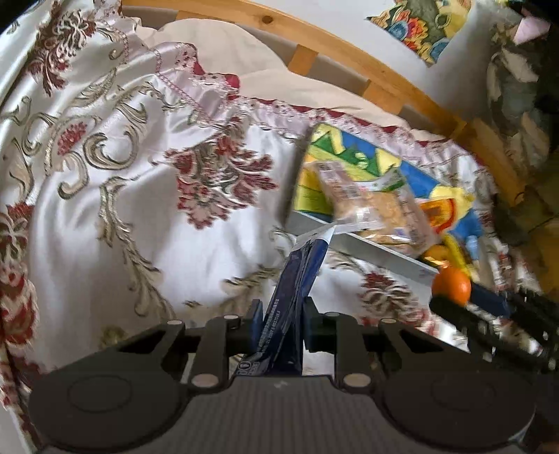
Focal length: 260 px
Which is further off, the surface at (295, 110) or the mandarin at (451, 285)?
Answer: the surface at (295, 110)
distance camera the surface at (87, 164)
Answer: 15.3 cm
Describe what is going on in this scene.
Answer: A black gripper is reaching over a white cloth with a red and beige floral pattern, with a dark, shiny packet between its jaws. Beyond it is a shallow box with a colorful interior holding a few packaged items. A curved wooden frame runs along the far edge of the cloth.
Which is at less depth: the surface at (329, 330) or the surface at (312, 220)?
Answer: the surface at (329, 330)
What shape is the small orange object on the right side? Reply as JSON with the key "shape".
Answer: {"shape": "round"}
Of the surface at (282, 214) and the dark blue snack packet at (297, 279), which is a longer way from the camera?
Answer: the surface at (282, 214)
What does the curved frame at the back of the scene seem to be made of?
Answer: It seems to be made of wood.
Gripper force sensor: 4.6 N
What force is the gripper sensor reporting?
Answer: The gripper sensor is reporting 4.6 N.
